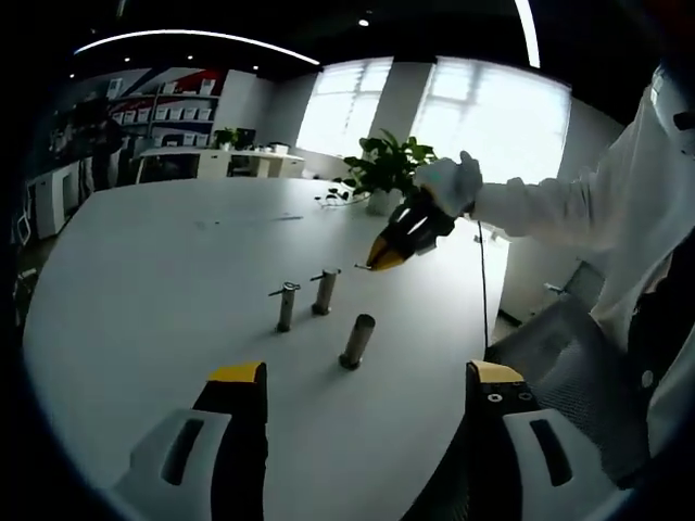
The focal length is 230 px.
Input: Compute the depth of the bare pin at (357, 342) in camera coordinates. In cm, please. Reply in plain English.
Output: The distance from the camera to the bare pin at (357, 342) is 22.3 cm.
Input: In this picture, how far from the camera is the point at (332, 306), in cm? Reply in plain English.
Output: The z-distance from the camera to the point at (332, 306) is 33.1 cm.
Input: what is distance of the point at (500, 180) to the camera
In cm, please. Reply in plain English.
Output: The z-distance from the camera to the point at (500, 180) is 199.4 cm.
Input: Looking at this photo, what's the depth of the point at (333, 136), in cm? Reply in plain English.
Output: The z-distance from the camera to the point at (333, 136) is 332.2 cm.
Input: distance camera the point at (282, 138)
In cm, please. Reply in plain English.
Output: The point at (282, 138) appears at a camera distance of 409.8 cm.
